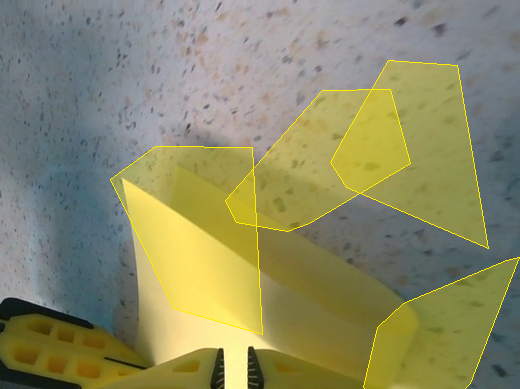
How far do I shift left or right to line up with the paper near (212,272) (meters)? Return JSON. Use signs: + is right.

{"right_m": -0.008}

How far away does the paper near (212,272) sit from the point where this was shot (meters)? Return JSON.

{"answer_m": 0.127}

